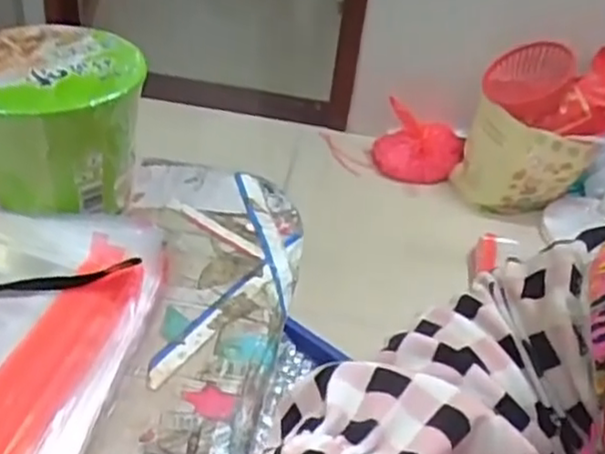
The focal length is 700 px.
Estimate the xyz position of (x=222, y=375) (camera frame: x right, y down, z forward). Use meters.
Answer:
(-0.047, 0.087, 0.408)

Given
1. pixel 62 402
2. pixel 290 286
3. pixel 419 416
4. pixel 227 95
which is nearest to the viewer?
pixel 419 416

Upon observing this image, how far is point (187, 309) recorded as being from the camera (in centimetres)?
44.9

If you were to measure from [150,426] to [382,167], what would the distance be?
1688 mm

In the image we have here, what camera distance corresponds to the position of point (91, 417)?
0.37 meters

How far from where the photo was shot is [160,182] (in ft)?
1.82

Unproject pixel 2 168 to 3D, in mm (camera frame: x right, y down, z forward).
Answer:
(-202, -39, 460)

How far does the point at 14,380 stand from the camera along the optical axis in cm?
36.9

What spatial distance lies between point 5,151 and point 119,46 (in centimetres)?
11.7

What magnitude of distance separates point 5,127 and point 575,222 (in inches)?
65.37

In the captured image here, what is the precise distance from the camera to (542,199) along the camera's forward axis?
1861mm

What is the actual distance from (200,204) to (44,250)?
139 mm

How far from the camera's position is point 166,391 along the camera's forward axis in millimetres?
395

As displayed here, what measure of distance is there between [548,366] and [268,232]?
26.5 centimetres

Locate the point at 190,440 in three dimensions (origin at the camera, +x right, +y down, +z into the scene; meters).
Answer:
(-0.059, 0.113, 0.370)

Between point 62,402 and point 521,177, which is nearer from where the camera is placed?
point 62,402

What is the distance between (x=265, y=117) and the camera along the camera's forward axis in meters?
2.25

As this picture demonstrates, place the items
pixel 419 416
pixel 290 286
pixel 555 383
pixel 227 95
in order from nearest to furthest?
pixel 419 416 < pixel 555 383 < pixel 290 286 < pixel 227 95

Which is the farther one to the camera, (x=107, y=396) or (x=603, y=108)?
(x=603, y=108)

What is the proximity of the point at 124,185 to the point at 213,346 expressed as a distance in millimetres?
159

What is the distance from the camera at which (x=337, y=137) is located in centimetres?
211.4

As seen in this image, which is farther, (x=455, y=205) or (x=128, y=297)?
(x=455, y=205)

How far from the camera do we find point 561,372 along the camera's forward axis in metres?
0.29
